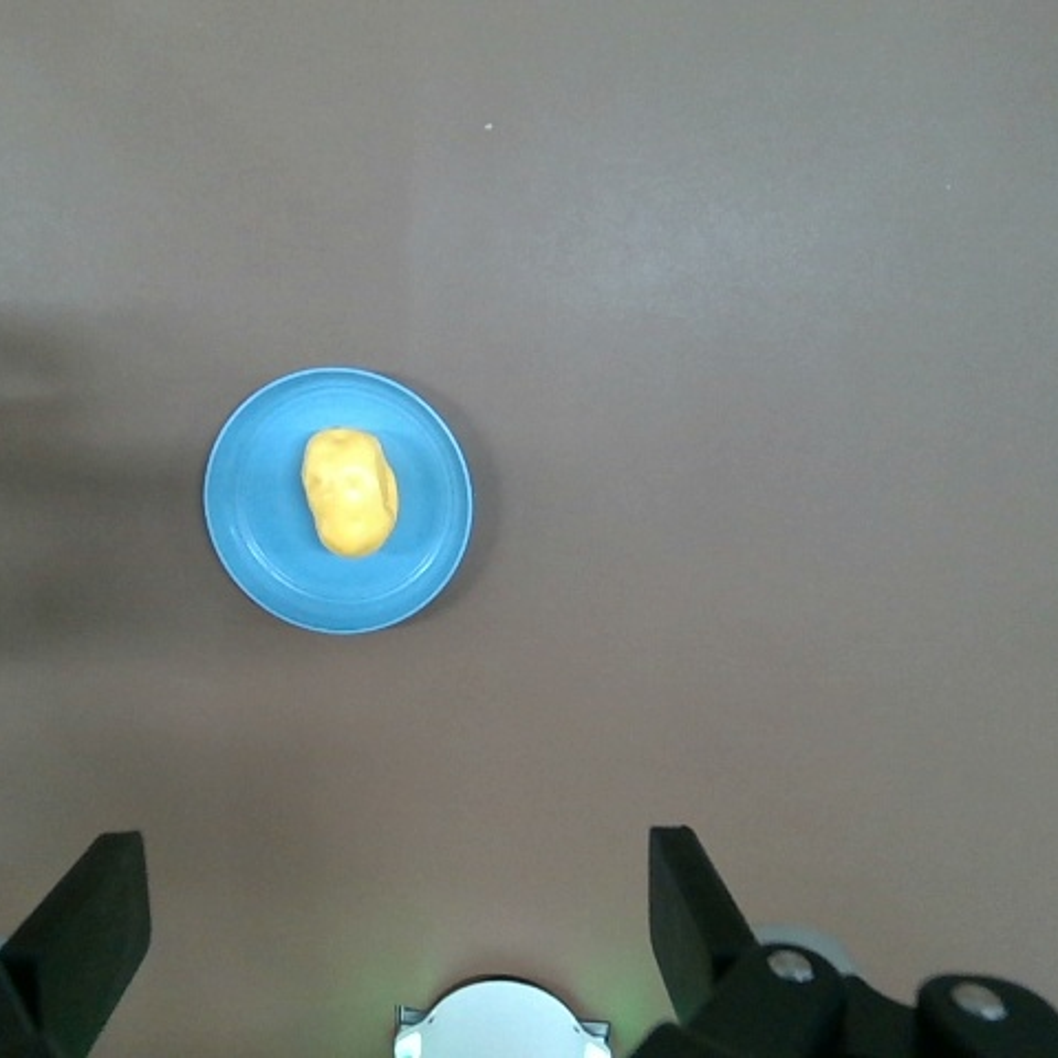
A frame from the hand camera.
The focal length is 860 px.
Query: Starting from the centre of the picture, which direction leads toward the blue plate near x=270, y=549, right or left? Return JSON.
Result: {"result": "left"}
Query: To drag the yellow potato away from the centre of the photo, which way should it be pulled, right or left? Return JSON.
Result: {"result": "left"}
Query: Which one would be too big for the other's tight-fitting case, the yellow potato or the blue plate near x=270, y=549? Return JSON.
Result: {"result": "the blue plate"}
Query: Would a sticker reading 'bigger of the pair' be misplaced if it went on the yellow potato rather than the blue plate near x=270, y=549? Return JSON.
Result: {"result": "yes"}
